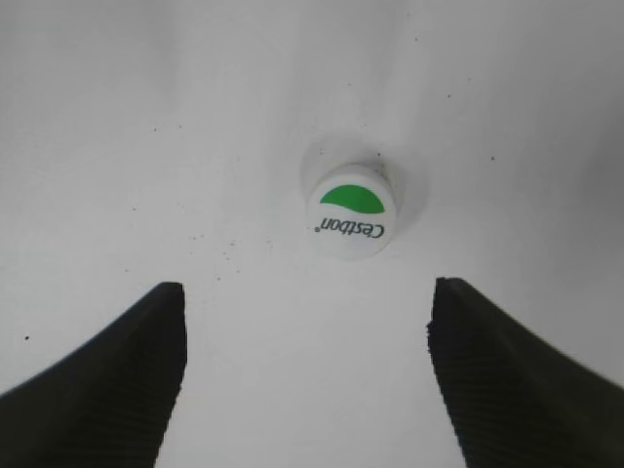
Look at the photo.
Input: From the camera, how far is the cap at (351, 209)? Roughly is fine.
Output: 16 cm from the camera.
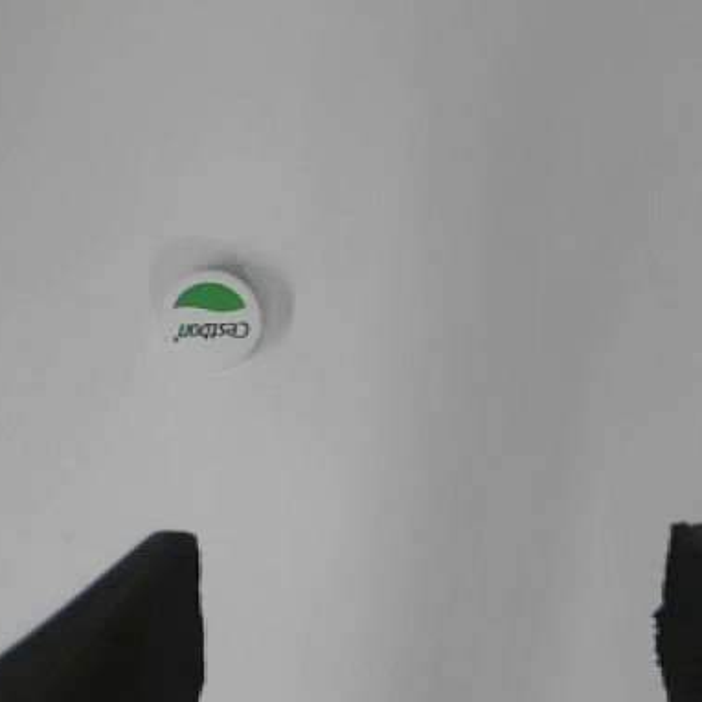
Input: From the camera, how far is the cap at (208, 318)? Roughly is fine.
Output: 28 cm from the camera.
